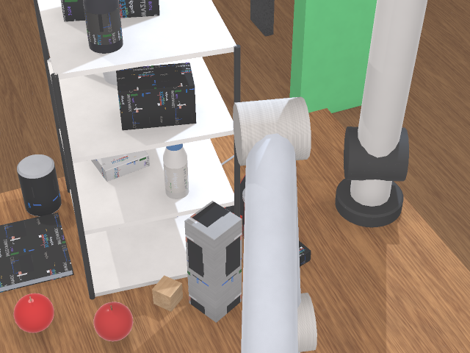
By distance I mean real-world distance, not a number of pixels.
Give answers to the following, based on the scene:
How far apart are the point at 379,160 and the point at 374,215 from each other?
0.128m

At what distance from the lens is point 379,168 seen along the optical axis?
5.185 feet

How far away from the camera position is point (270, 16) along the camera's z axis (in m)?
3.670

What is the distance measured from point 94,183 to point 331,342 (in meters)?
0.512

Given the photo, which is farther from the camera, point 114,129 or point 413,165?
point 413,165

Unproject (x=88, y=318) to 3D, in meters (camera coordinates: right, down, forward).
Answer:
(-0.263, 0.255, 1.485)

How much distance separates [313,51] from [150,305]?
5.722ft

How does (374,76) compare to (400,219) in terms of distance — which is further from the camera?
(400,219)

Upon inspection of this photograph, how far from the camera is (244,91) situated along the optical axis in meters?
3.400

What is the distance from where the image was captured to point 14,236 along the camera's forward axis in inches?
63.99

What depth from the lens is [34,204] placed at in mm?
1662

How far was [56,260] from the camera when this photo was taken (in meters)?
1.575

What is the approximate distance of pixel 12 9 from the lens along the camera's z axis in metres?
3.921

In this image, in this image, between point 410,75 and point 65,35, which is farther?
point 410,75

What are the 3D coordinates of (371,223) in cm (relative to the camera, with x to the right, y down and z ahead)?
(27.2, 9.5, 165.1)

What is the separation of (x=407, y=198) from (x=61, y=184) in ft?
4.912

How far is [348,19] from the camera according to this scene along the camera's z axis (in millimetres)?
3020

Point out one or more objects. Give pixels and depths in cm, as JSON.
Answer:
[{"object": "block", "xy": [167, 293], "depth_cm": 147.8}, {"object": "box", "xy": [156, 95], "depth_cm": 133.4}]
